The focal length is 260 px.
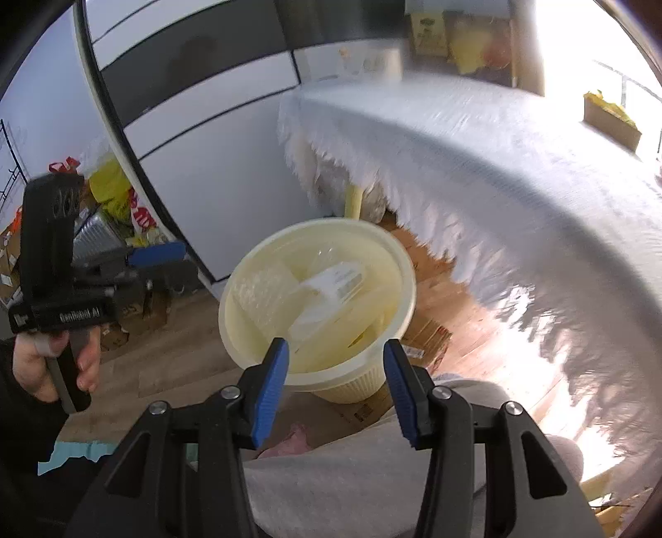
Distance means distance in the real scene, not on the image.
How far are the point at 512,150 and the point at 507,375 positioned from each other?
0.793 metres

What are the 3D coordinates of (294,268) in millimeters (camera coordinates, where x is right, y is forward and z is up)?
(-59, 379, 14)

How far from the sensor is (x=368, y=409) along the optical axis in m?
0.401

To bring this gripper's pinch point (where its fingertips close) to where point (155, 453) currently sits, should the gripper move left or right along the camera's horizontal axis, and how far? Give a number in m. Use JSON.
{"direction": "left", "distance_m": 0.050}

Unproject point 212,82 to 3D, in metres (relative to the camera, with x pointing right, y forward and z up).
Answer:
(-0.344, 0.499, 0.552)

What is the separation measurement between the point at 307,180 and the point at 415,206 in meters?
0.579

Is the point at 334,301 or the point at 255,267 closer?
the point at 334,301

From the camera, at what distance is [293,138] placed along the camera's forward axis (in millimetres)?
621

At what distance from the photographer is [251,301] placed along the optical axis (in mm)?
329

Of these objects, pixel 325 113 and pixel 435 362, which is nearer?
pixel 325 113

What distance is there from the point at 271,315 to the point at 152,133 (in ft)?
2.282

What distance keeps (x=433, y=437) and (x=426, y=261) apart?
865 millimetres

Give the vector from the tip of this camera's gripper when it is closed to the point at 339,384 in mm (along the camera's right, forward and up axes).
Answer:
(4, 83, -59)

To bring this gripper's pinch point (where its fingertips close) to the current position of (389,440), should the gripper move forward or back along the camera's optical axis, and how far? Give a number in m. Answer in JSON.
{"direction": "forward", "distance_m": 0.059}

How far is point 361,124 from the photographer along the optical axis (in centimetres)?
27.0

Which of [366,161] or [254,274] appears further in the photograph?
[254,274]

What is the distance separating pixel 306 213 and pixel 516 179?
2.823 ft

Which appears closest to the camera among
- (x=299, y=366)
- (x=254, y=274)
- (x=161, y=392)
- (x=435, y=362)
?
(x=299, y=366)

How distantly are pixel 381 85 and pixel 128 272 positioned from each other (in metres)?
0.516

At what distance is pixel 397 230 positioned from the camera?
739 millimetres

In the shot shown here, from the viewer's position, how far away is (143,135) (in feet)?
1.677

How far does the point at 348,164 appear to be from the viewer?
36.5 centimetres

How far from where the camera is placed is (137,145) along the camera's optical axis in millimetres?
521

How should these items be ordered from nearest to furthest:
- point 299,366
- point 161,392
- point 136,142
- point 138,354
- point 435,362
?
point 299,366 → point 435,362 → point 136,142 → point 161,392 → point 138,354

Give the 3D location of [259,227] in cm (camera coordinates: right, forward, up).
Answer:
(-27.7, 90.5, 18.6)

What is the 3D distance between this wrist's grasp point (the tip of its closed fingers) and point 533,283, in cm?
14.0

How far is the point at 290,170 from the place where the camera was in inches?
31.14
